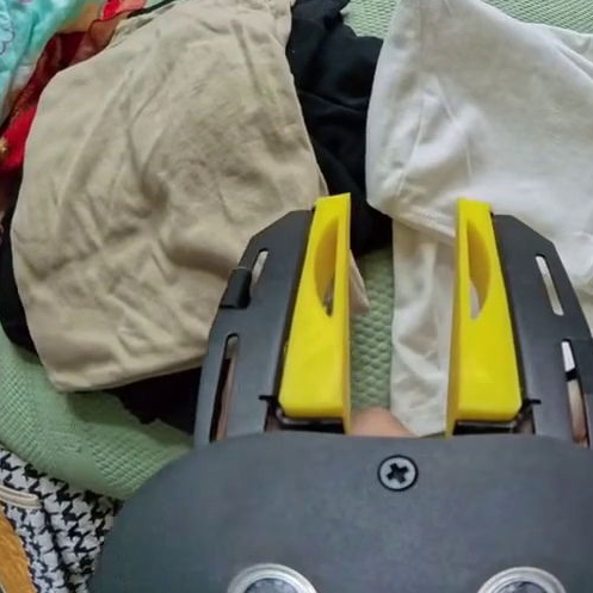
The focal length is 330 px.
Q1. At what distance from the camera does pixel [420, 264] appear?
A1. 24.5 centimeters

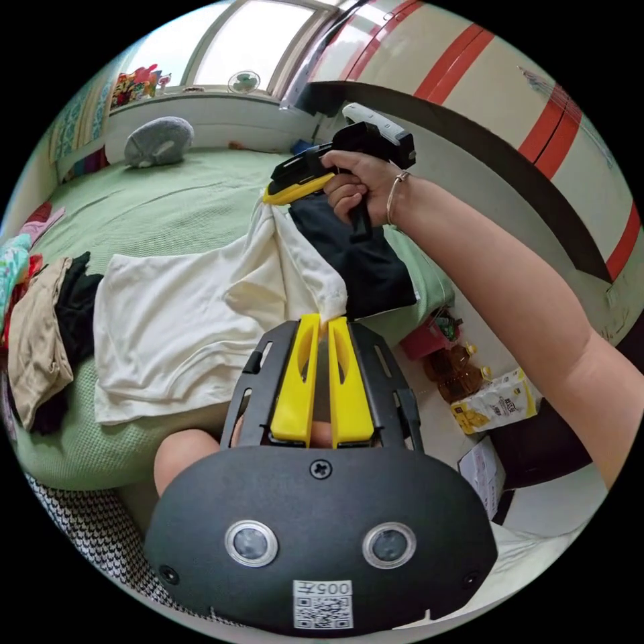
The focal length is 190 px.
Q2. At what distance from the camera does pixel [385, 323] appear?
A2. 58.8 centimeters

